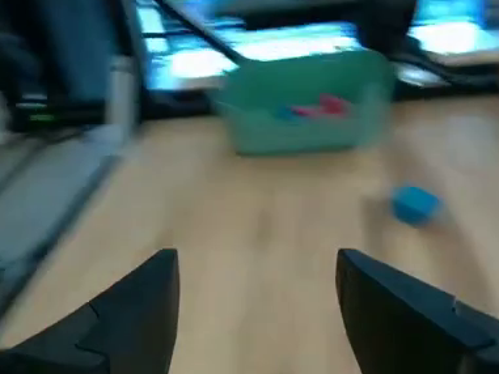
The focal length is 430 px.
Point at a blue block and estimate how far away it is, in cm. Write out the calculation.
Position in the image: (417, 204)
Endpoints: (407, 222), (421, 188)
Size in the image = sqrt((421 - 407)^2 + (222 - 188)^2) = 37 px
True size: about 3.4 cm
Distance from the camera = focal length * true size / size in the image = 430 * 3.4 / 37 = 39.5 cm
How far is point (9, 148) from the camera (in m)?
0.699
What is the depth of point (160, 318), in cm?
8.5
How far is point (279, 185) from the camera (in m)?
0.479
